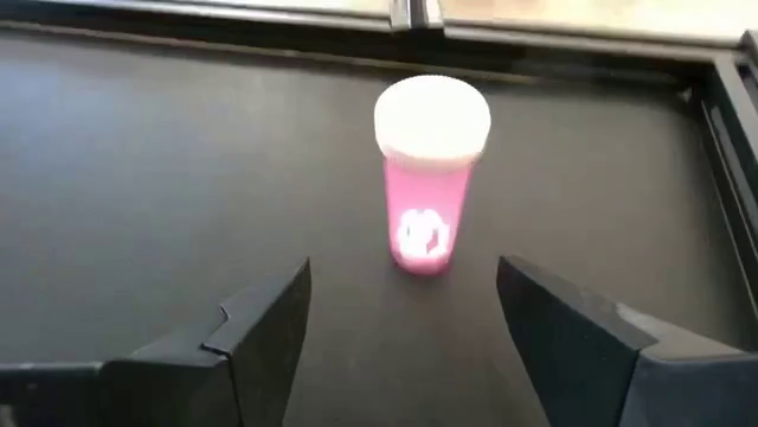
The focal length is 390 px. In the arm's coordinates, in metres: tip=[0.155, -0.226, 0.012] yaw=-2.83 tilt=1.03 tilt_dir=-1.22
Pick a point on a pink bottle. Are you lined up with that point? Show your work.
Pink bottle: at (432, 110)
Going straight down, the gripper lands at: (414, 306)
Error right in the picture ≈ 0.006 m
Error up in the picture ≈ 0.021 m
Picture right, in the arm's axes = (cos(yaw), sin(yaw)) = (cos(-2.83), sin(-2.83)) = (-0.952, -0.307)
Picture up, in the arm's axes = (-sin(yaw), cos(yaw)) = (0.307, -0.952)
Move = error right × picture right + error up × picture up = 0.006 × (-0.952, -0.307) + 0.021 × (0.307, -0.952) = (0.001, -0.022) m
Target = tip + move = (0.155, -0.226) + (0.001, -0.022) = (0.156, -0.248) m
Length of the move = √(0.001² + (-0.022)²) = 0.022 m
Lined up (within 0.02 m)? 0.022 ≥ 0.02, so no
